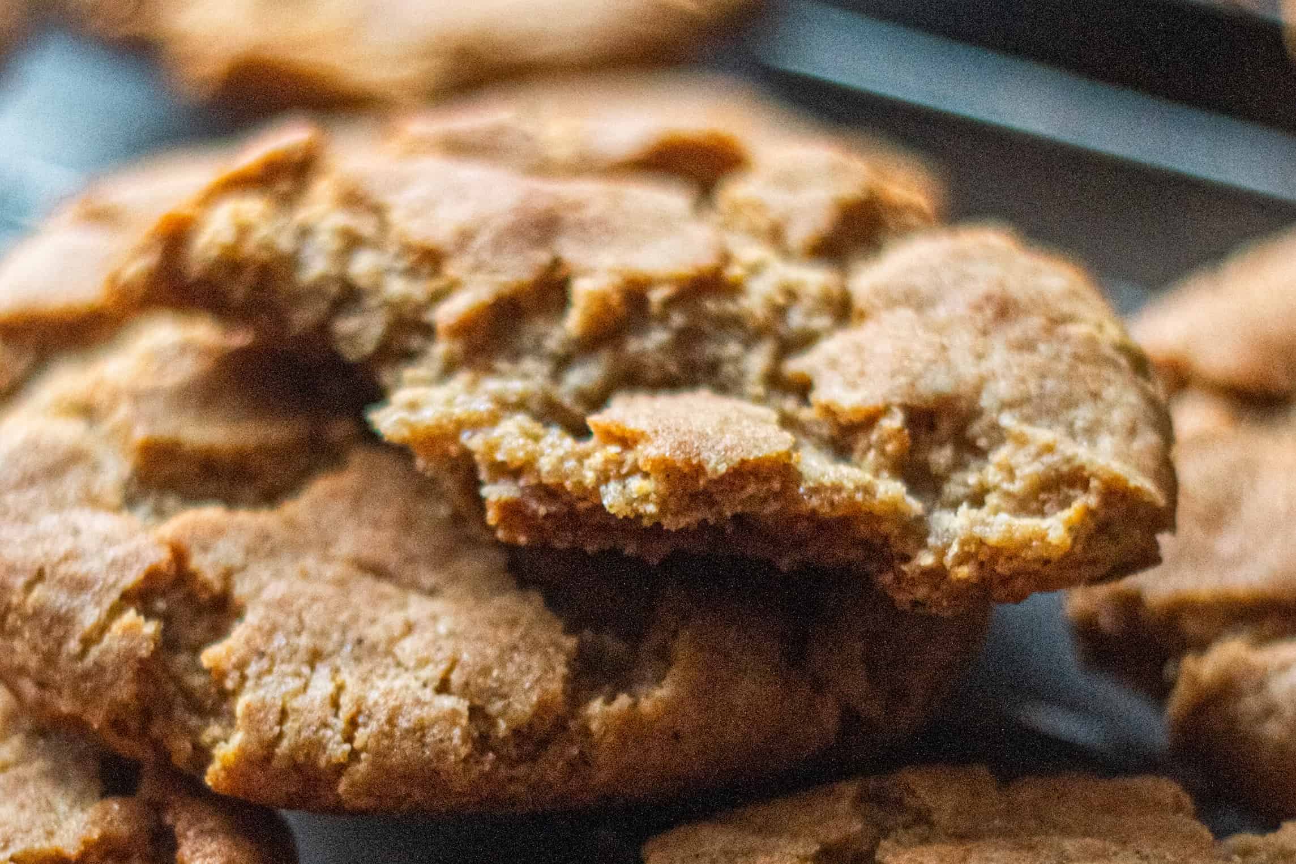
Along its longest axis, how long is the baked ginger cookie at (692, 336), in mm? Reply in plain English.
The true length of the baked ginger cookie at (692, 336), not its pixel size, is 70 mm.

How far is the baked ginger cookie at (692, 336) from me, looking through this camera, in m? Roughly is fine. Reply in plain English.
Looking through the camera, the baked ginger cookie at (692, 336) is about 0.13 m away.

